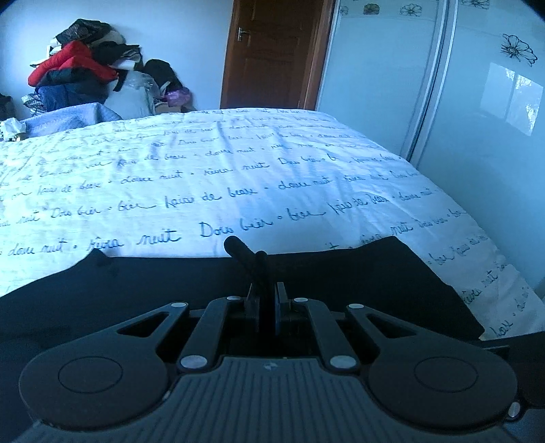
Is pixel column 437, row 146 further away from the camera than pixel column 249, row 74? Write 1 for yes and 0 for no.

0

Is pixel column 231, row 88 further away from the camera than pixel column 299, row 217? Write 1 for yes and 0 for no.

1

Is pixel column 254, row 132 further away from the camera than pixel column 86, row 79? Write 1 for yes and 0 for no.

0

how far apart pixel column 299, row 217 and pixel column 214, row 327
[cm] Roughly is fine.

24

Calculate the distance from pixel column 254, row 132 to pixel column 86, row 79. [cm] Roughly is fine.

177

